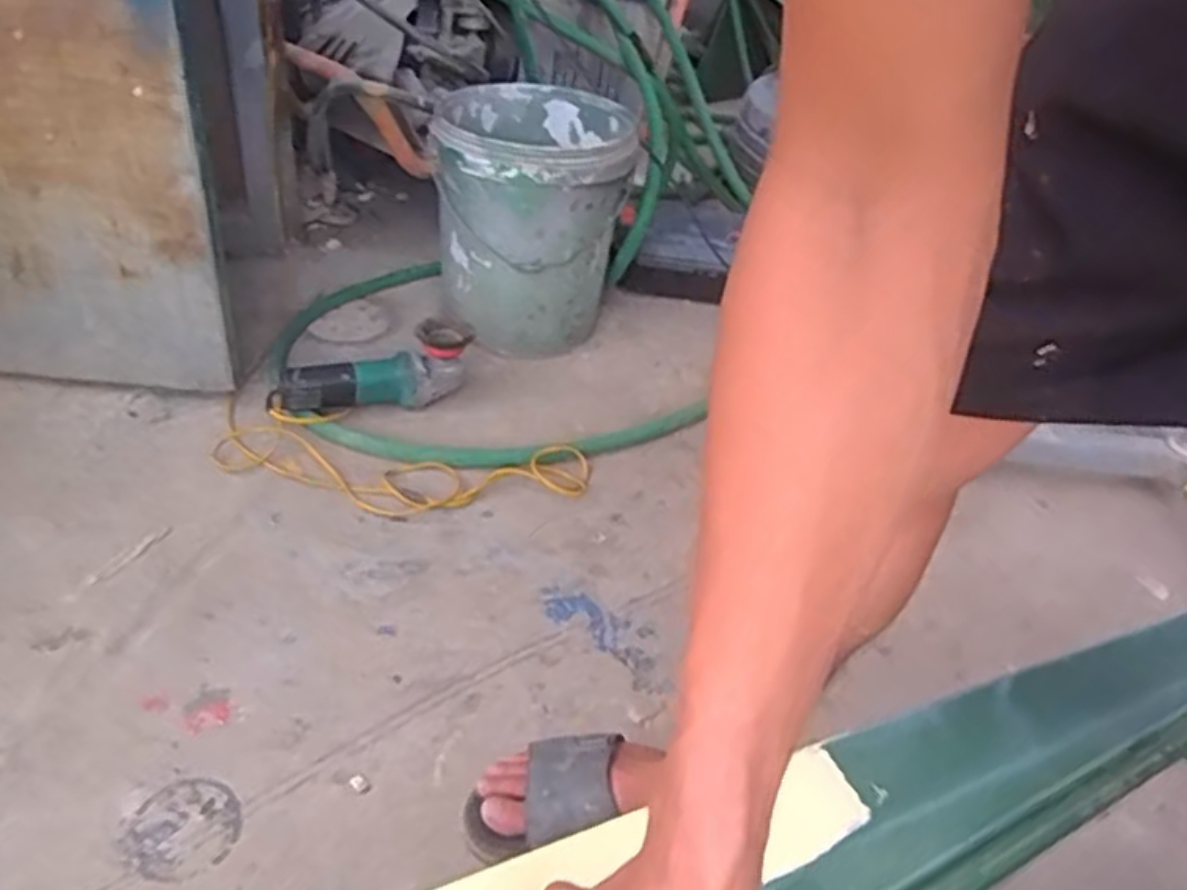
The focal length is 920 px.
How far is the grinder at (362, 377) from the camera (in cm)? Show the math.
Endpoints: (279, 404), (472, 334)
Physical size ≈ 29.5 cm
Apparent size = √((472 − 279)² + (404 − 334)²) = 205 px
Distance from the camera = focal length × physical size / apparent size = 920 × 29.5 / 205 = 132.4 cm
